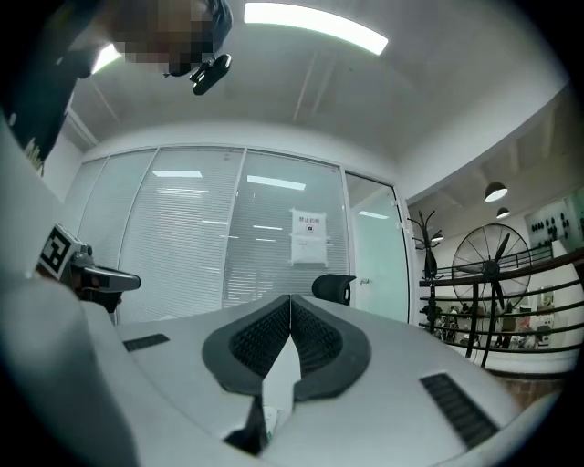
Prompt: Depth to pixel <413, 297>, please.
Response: Around 1.25 meters

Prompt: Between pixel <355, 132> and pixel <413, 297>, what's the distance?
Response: Around 2.42 meters

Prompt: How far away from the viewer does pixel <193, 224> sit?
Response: Around 0.99 meters

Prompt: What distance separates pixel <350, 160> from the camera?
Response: Around 1.55 meters

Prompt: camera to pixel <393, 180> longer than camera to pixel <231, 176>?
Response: Yep

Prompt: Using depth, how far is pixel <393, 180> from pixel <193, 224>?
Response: Around 2.45 meters

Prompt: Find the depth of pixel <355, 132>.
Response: Around 1.76 meters

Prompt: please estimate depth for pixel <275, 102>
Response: Around 1.60 meters

